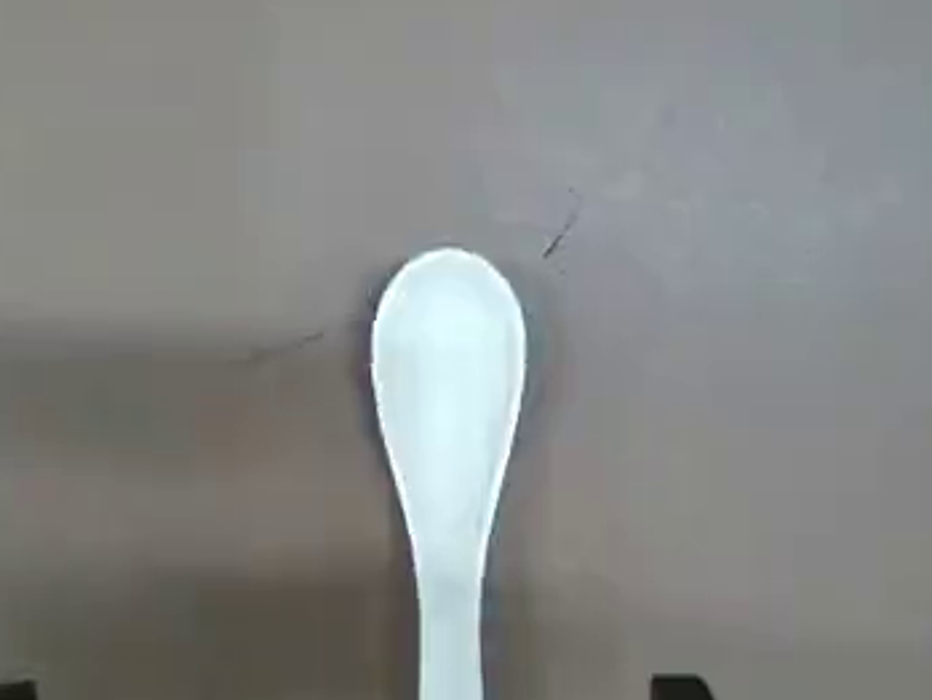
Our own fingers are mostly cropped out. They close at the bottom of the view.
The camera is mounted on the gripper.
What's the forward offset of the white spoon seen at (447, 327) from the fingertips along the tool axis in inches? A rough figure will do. about 3 inches
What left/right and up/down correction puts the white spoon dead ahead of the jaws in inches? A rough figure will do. right 1 inch, then up 2 inches
